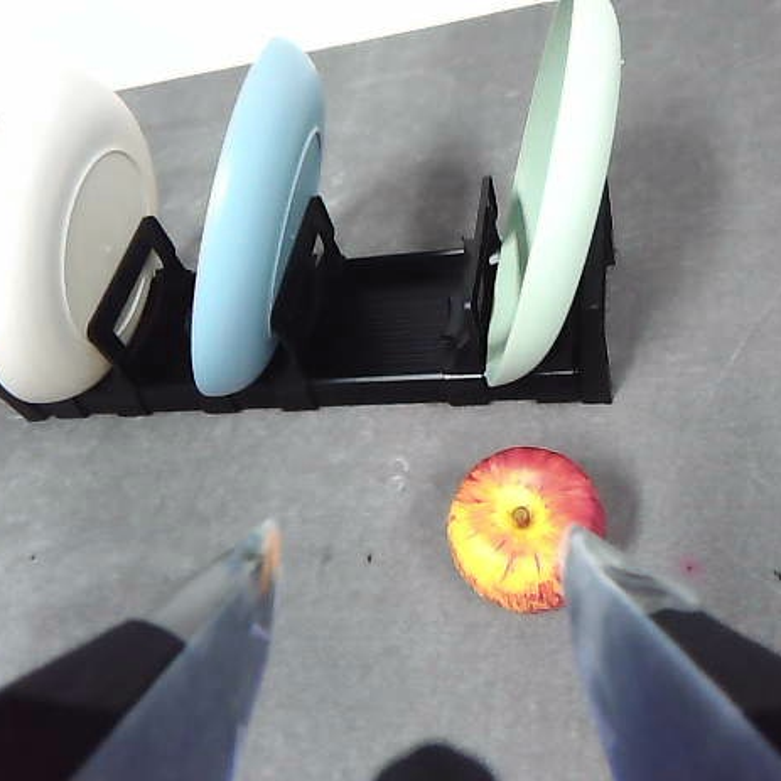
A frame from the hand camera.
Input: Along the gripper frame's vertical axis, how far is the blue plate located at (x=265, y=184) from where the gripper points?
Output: Shift 4.0 cm up.
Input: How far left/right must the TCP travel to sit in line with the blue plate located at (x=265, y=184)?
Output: 7.0 cm to the left, roughly.
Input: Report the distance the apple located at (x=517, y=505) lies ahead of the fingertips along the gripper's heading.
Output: 17.2 cm forward.
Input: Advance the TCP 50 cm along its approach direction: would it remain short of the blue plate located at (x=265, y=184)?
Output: No.
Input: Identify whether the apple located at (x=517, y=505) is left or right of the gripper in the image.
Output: My answer: right.
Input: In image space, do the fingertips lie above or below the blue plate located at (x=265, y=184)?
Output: In the 2D image, the fingertips are below the blue plate located at (x=265, y=184).
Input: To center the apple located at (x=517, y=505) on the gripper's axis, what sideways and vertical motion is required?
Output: Go 4.1 cm to the right and 8.6 cm down.
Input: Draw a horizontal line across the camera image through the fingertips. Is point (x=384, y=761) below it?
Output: Yes.
